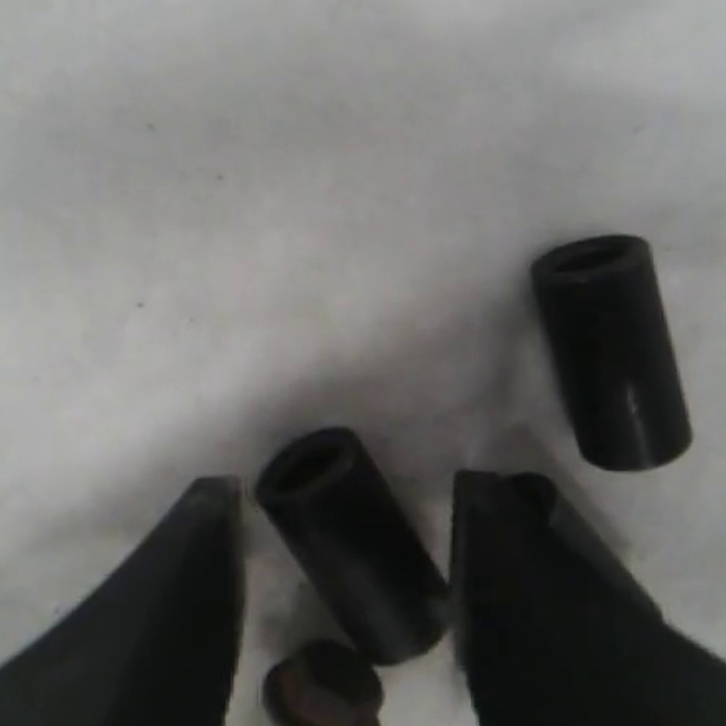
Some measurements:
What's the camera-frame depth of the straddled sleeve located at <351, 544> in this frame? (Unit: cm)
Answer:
About 12 cm.
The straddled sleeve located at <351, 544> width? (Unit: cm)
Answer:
Best guess: 2 cm.
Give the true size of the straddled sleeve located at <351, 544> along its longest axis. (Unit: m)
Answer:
0.04 m.
